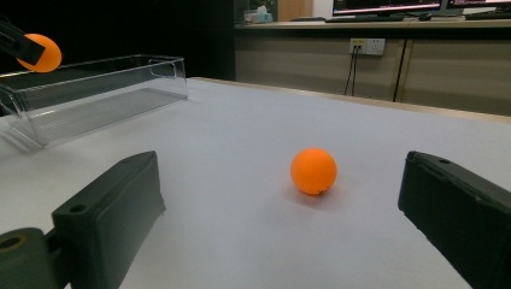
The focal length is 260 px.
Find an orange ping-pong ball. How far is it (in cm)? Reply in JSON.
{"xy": [312, 165], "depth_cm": 21.1}
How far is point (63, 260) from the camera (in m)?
0.06
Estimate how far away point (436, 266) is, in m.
0.16
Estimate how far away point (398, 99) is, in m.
1.37
